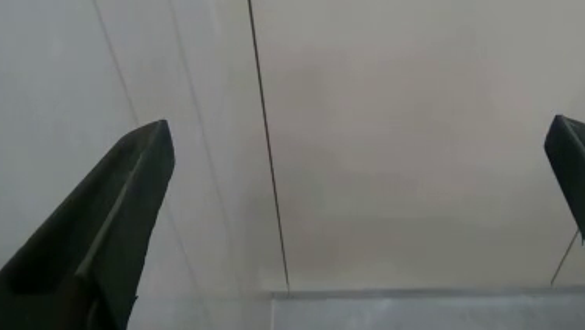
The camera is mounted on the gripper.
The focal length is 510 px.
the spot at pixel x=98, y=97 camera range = 27.4cm
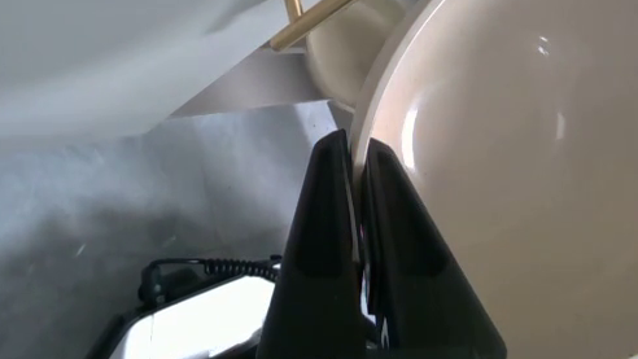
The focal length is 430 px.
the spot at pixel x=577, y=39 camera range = 15.7cm
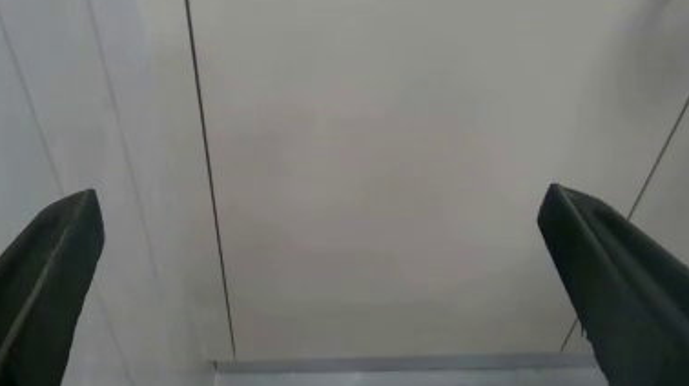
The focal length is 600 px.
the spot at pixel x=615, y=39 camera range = 55.3cm
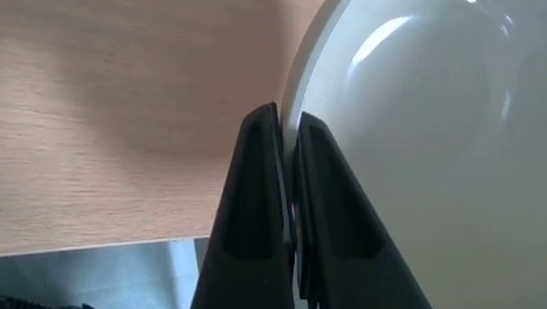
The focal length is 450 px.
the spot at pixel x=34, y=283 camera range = 81.5cm
